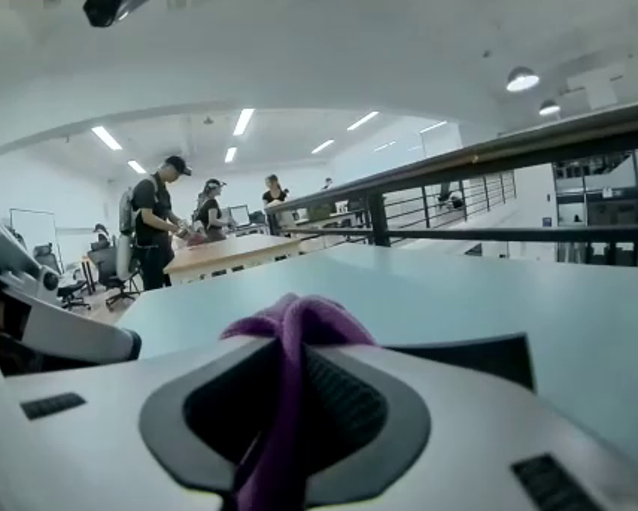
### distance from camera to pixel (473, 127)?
about 4.32 m

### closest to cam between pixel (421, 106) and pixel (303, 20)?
pixel (303, 20)

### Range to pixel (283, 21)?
about 1.75 m

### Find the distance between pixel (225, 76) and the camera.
about 1.74 m

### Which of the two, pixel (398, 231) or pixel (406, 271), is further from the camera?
pixel (398, 231)

